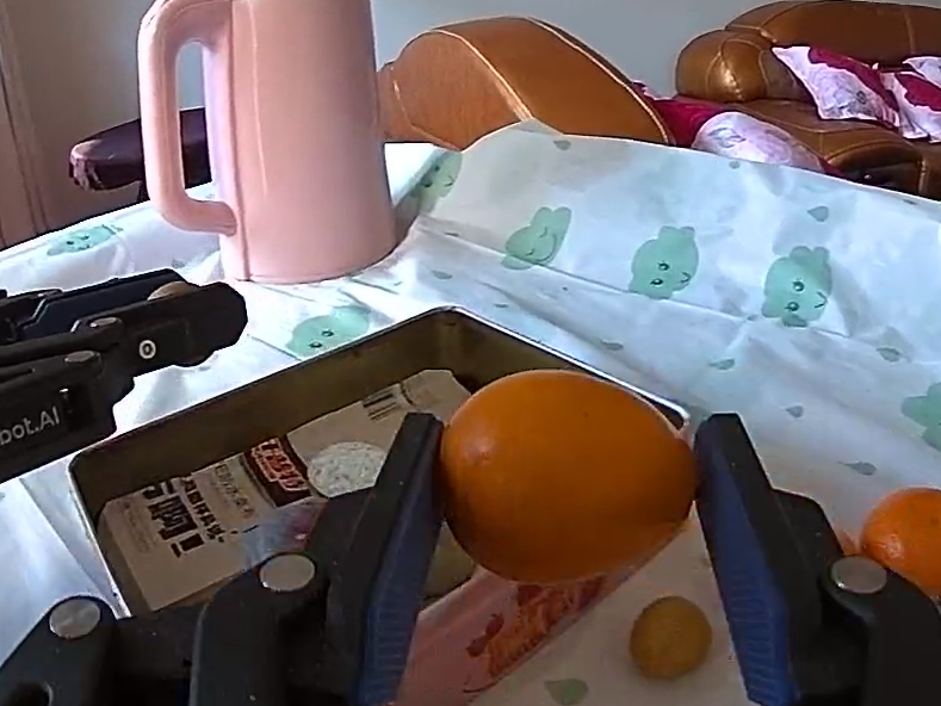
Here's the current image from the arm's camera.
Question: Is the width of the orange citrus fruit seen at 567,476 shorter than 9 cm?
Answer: yes

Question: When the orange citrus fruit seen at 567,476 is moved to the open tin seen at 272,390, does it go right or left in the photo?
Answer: left

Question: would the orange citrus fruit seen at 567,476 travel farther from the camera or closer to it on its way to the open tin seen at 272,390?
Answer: farther

